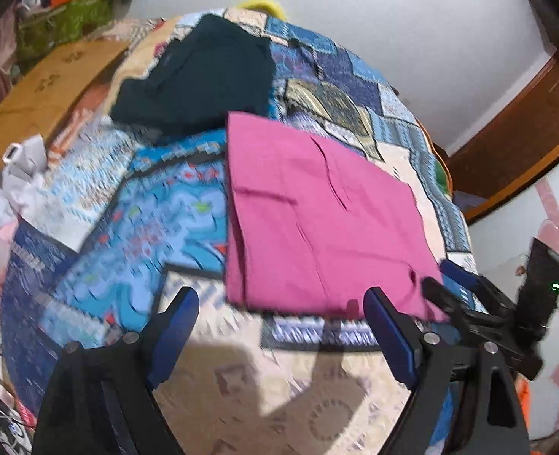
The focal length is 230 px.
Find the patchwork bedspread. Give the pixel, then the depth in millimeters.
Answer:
(158,225), 158 millimeters

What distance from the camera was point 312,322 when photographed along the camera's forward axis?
0.136m

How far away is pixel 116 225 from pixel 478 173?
2434 mm

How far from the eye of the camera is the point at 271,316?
130mm

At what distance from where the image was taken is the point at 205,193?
0.185 m

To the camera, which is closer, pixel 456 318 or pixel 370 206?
pixel 456 318

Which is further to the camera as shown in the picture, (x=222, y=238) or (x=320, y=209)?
(x=320, y=209)

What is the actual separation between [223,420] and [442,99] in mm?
2267

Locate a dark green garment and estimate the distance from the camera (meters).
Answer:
[203, 77], 0.318 meters

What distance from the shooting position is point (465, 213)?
45.48 inches

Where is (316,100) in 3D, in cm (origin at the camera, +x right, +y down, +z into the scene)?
(6.5, -22.7, 37.1)

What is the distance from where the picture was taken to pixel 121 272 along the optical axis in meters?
0.135

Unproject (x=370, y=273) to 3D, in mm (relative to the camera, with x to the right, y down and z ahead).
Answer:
(68, 34, 164)

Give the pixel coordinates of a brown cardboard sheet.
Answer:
(43, 96)

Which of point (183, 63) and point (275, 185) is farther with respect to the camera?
point (183, 63)

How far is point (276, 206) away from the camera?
0.162 m

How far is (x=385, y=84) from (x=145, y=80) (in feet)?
2.229

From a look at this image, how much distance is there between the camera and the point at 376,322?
0.093 metres

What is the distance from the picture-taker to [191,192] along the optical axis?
185mm

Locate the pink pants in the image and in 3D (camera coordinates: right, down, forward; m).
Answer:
(318, 217), at (0.029, -0.007, 0.173)

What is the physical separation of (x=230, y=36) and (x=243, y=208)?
0.445m
